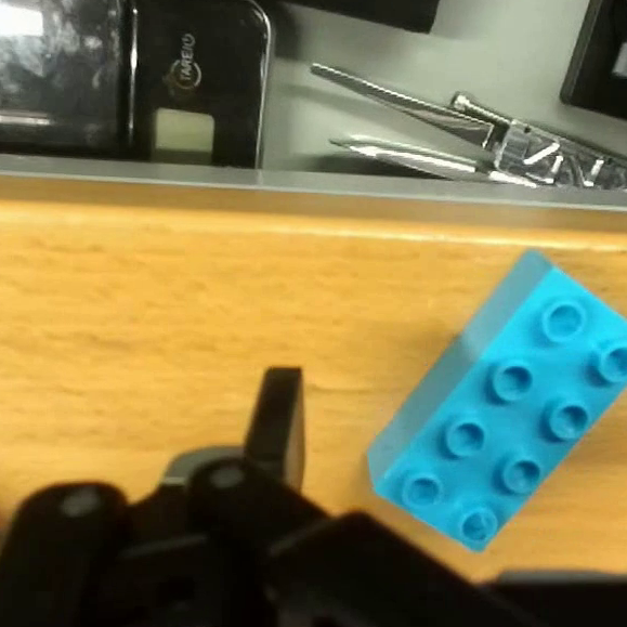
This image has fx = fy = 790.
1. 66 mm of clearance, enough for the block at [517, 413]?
yep
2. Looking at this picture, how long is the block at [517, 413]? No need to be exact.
I'd say 69 mm.
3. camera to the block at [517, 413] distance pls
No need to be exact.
The block at [517, 413] sits about 190 mm away.
